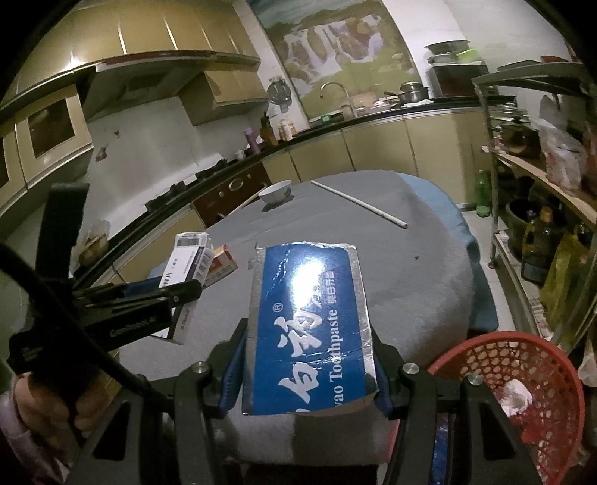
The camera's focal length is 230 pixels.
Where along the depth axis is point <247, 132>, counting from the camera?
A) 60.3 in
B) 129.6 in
A)
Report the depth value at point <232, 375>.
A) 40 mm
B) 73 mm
B)
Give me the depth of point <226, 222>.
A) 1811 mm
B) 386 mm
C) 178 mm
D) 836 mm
D)
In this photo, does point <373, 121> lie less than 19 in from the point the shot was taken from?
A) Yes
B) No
B)
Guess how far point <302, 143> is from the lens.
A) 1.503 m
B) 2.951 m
A)
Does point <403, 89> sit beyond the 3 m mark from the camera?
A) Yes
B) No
B)
